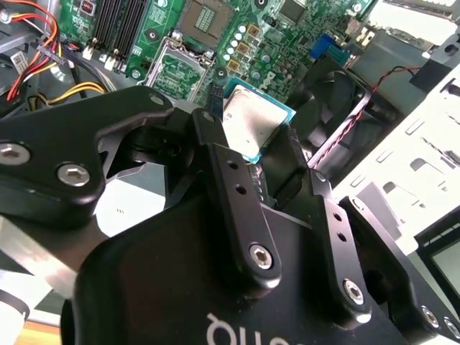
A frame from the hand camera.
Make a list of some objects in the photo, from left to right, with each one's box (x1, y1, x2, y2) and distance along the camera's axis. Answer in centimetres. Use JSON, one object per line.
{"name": "green computer motherboard", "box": [60, 0, 374, 105], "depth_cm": 27.7}
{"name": "black RAM module", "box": [93, 0, 122, 50], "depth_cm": 25.4}
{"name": "black RAM module", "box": [114, 0, 148, 60], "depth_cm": 25.3}
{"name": "black cooling fan", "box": [286, 58, 370, 155], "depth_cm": 21.4}

